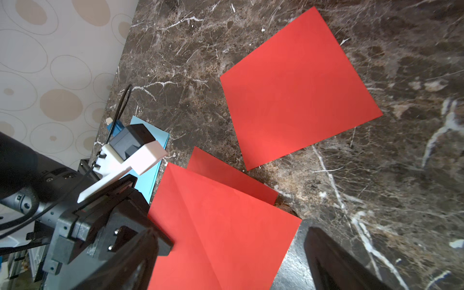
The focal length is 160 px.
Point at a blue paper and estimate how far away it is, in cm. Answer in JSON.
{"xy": [145, 180], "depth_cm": 40.9}
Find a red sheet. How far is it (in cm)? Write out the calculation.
Pixel: (298, 97)
Edge pixels: (256, 48), (315, 142)
Span in pixels = sqrt((315 - 256)**2 + (142 - 48)**2) = 111 px
Actual span ~ 18.9 cm
Depth = focal length * actual span / span in pixels = 160 * 18.9 / 111 = 27.2 cm
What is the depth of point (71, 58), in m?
0.552
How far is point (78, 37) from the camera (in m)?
0.552
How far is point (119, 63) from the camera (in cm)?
60.2
